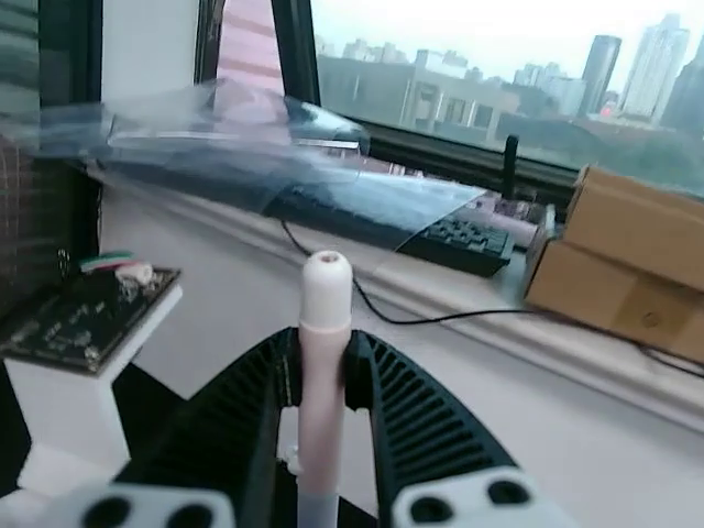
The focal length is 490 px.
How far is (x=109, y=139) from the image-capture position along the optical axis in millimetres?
509

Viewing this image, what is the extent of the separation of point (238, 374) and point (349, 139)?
20.13 inches

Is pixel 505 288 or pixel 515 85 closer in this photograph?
pixel 505 288

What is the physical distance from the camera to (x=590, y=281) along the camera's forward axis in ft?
1.07

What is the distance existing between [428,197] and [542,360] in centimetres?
20.7

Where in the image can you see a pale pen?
(325, 308)

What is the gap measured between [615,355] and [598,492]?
0.391ft

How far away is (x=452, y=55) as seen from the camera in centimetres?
69.5

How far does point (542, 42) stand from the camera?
63.3cm

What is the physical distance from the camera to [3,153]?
19.48 inches

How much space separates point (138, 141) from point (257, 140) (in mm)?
119

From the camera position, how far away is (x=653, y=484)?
348mm

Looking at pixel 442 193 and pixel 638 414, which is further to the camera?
pixel 442 193

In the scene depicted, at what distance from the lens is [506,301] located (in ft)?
1.21

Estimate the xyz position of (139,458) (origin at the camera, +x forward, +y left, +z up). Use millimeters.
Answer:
(85, 38, -33)

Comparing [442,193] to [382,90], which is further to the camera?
[382,90]

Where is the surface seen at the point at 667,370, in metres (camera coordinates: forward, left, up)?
(0.317, -0.194, -0.068)

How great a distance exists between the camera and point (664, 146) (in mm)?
607
